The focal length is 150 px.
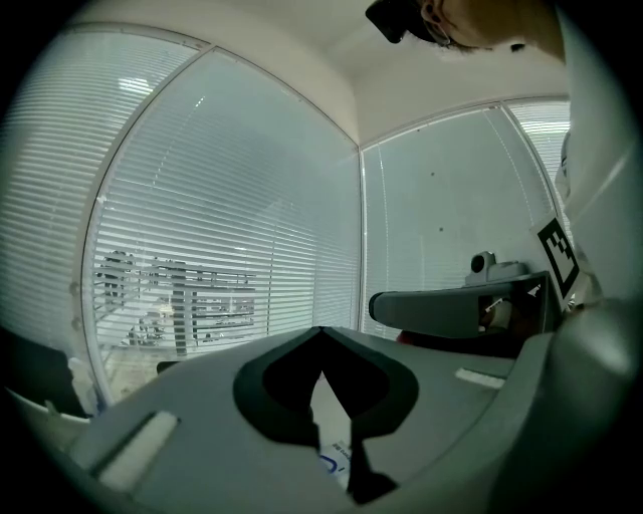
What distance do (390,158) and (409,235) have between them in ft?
1.877

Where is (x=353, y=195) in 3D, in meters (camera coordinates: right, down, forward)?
(0.195, -0.385, 0.925)

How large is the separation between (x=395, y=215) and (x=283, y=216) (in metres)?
0.661

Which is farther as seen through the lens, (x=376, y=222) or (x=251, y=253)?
(x=376, y=222)

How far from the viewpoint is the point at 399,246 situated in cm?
81.5

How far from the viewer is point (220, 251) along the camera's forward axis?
38.9 centimetres

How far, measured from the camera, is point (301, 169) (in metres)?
0.625

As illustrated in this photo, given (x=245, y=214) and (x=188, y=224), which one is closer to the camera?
(x=188, y=224)

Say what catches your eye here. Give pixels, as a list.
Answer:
- pack (332, 417)

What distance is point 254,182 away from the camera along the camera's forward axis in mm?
469

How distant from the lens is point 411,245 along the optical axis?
768 millimetres

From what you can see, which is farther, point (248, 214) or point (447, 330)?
point (248, 214)

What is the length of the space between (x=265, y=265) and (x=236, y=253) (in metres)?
0.105

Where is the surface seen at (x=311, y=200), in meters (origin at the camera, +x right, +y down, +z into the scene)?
(-0.049, -0.248, 0.661)

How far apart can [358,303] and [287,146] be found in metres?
0.927

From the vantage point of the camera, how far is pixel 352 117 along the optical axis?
3.395 ft

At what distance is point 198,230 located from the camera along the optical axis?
13.59 inches

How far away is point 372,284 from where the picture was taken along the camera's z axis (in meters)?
0.902
